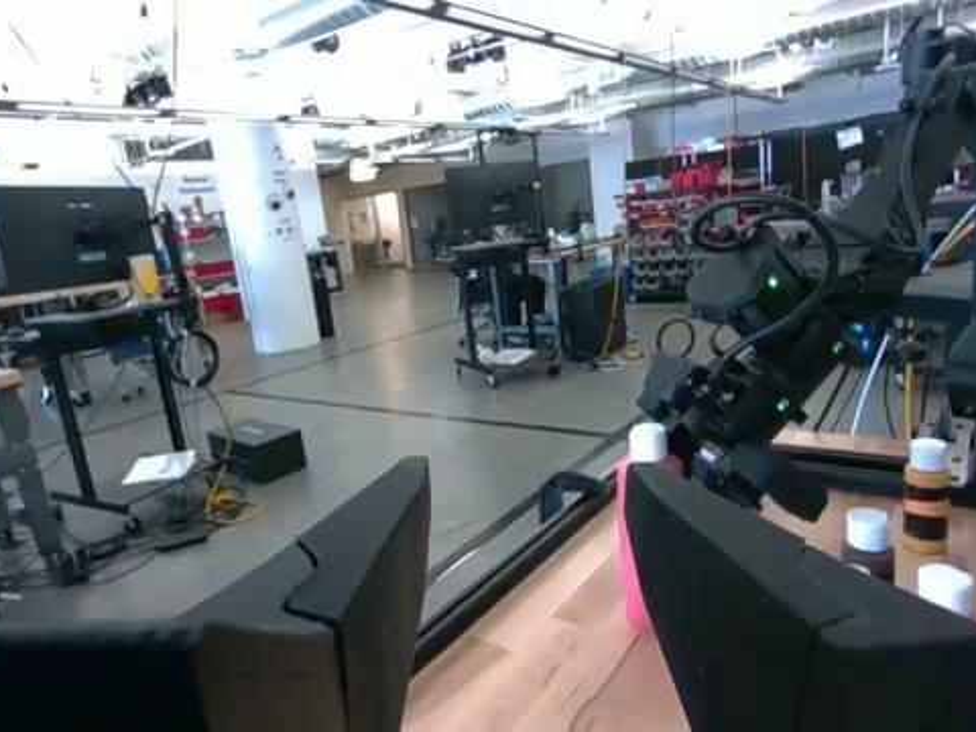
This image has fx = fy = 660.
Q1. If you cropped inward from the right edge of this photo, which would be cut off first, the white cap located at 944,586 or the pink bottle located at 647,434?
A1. the white cap

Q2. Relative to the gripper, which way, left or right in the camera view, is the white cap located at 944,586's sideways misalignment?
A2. right

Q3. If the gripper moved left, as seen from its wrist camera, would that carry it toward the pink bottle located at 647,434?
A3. no

